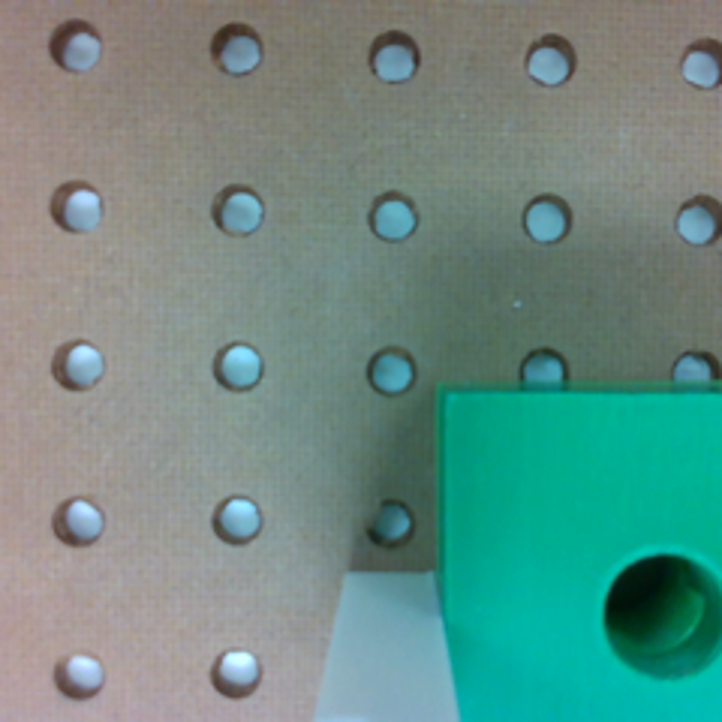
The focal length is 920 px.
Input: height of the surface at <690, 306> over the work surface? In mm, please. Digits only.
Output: 0
